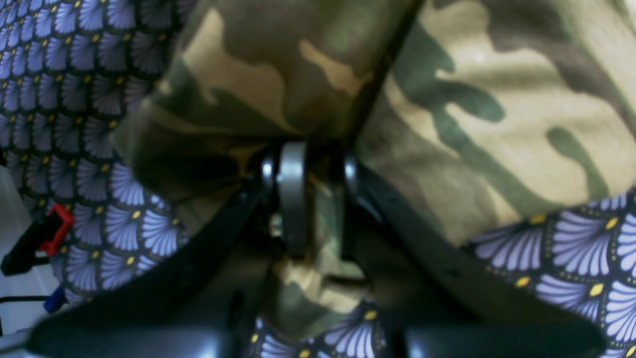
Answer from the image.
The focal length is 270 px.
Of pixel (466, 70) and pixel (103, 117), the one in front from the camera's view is pixel (466, 70).
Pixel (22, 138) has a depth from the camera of 19 cm.
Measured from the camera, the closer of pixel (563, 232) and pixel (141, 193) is pixel (563, 232).
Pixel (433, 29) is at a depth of 10 cm.
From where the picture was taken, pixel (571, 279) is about 10 cm away.
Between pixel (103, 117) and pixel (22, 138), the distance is 8 cm.
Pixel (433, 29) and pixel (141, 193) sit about 17 cm from each other.
